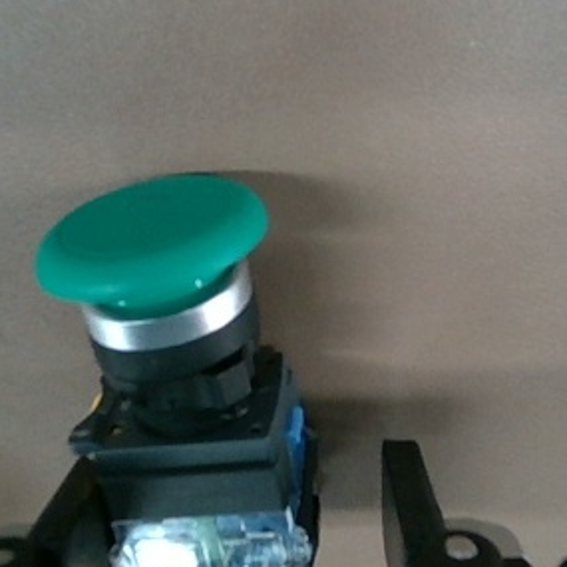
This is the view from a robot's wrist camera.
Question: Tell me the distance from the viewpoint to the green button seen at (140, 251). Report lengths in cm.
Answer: Around 12.3 cm.

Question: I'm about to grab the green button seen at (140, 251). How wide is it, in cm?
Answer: Looks like 3.8 cm.

